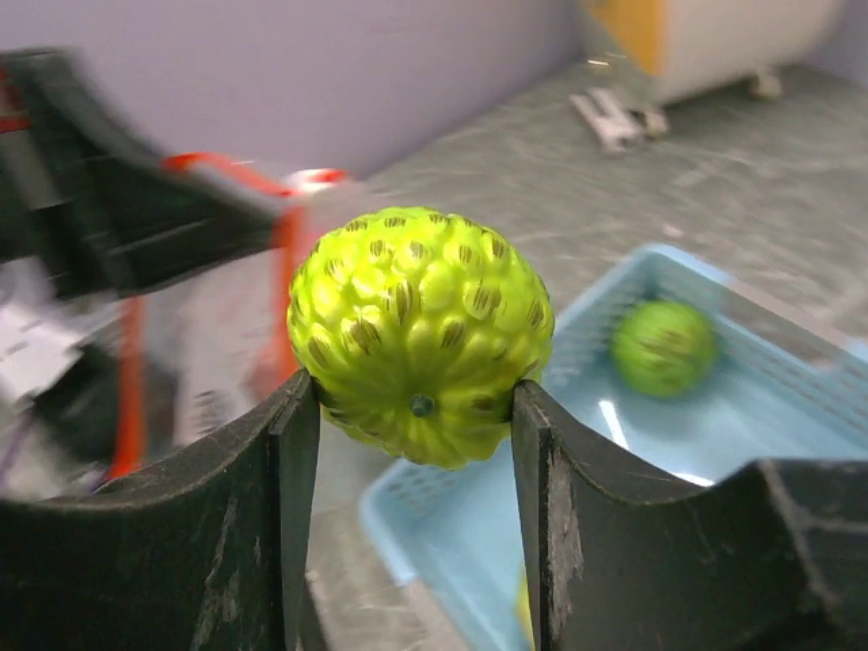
Tell me if the fruit is wider than 14 cm.
A) Yes
B) No
Answer: B
